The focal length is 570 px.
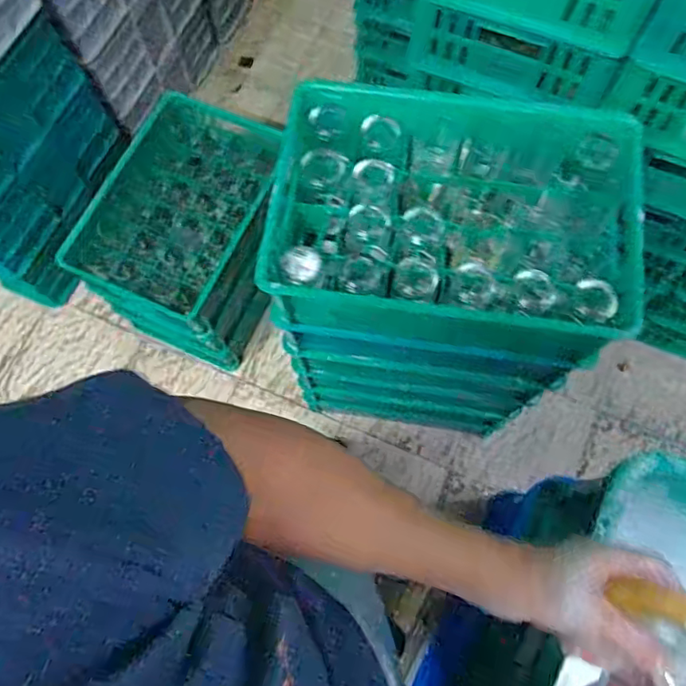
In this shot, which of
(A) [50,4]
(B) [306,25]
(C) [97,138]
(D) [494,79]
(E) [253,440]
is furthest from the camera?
(B) [306,25]

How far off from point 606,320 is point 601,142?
261 millimetres

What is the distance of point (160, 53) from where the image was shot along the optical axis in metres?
1.65

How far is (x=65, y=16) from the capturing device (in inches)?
51.17

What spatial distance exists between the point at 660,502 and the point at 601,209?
0.41m

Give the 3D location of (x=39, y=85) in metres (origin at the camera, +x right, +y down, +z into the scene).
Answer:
(-0.679, -0.575, 1.289)

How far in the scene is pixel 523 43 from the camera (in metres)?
0.89

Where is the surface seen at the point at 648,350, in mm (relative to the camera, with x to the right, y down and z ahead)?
(792, 21, 1471)

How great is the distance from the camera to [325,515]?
413 mm

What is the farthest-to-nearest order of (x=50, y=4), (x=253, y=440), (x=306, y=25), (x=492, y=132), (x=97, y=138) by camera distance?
(x=306, y=25) → (x=97, y=138) → (x=50, y=4) → (x=492, y=132) → (x=253, y=440)

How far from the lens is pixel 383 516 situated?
428 millimetres

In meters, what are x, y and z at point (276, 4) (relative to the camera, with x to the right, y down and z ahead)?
(-0.225, -1.156, 1.957)

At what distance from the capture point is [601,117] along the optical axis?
2.583 feet

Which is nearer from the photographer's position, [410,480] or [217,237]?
[217,237]

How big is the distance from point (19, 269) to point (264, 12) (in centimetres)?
120.2

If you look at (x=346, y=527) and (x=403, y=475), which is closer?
(x=346, y=527)

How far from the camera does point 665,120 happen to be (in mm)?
892

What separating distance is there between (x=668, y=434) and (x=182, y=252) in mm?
1304

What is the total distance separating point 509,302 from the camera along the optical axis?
777mm

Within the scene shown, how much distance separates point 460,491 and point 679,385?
0.64 m

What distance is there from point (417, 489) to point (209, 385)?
0.61 m

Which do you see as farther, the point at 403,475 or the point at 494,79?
the point at 403,475

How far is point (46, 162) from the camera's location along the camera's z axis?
1376 mm
